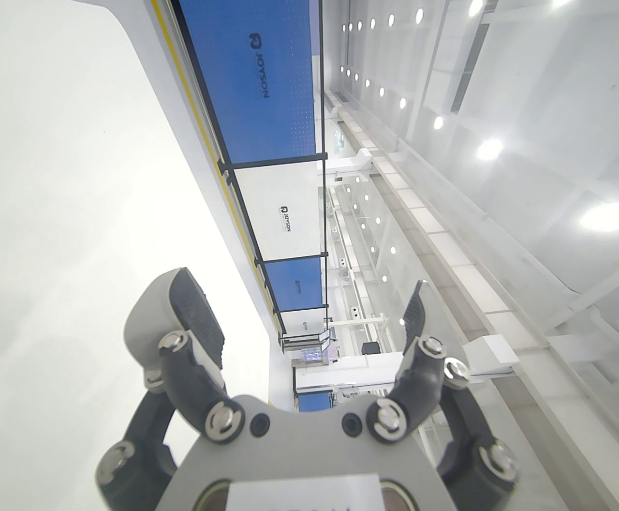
Given the surface at <518, 267> and the surface at <211, 329>, return the one farther from the camera.

the surface at <518, 267>

Can you tell how far the surface at <360, 364> is from the camera in m? A rough figure will do.

4.1 m

Depth check: is the surface at <195, 59> in front of the surface at <537, 436> from the camera's point of view? (yes/no)

yes

how far away is the surface at <523, 445> from the camera in this shot
Use m. A rough figure will do.

2.6 m

Guess how far the surface at <389, 360> is from the lens. Use m. A rough figure will do.

4.0 m

How far are the surface at <195, 59> and the surface at <389, 360> from each other in m? A rough figure will do.

4.6 m

Kindly provide the distance between the surface at <537, 436> and the surface at <211, 329>. Use m. A rough figure will do.

4.3 m

